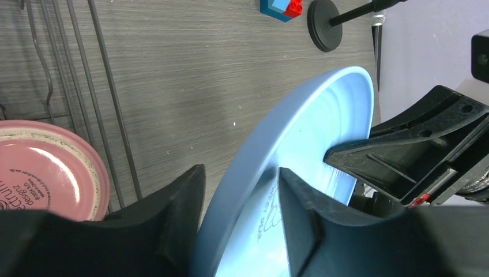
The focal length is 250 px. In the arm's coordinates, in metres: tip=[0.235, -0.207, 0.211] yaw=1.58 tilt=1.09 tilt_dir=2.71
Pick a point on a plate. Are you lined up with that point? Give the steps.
Plate: pixel (55, 181)
Going straight down, the gripper lands at: (139, 161)
Gap right in the image ≈ -0.087 m
Gap up in the image ≈ -0.006 m
Image right, in the arm's axes = (cos(yaw), sin(yaw)) = (cos(1.58), sin(1.58)) = (-0.009, 1.000)
Image up, in the arm's axes = (-sin(yaw), cos(yaw)) = (-1.000, -0.009)
Move = gap right × image right + gap up × image up = -0.087 × (-0.009, 1.000) + (-0.006) × (-1.000, -0.009) = (0.007, -0.087) m
New position = tip + move = (0.235, -0.207) + (0.007, -0.087) = (0.242, -0.294) m
Distance to move = √(0.007² + (-0.087)²) = 0.087 m
Lined up (within 0.02 m)? 0.087 ≥ 0.02, so no
